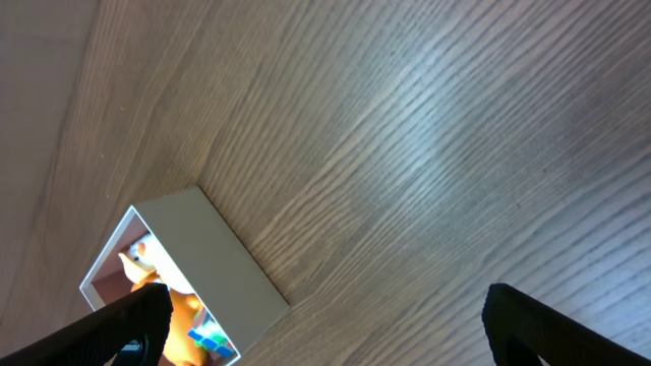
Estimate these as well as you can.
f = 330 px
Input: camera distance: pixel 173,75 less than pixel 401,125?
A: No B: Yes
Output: A: No
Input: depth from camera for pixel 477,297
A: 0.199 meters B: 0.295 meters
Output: B: 0.295 meters
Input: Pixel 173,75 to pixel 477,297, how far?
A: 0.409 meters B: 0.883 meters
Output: A: 0.409 meters
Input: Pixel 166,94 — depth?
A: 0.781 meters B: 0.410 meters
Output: B: 0.410 meters
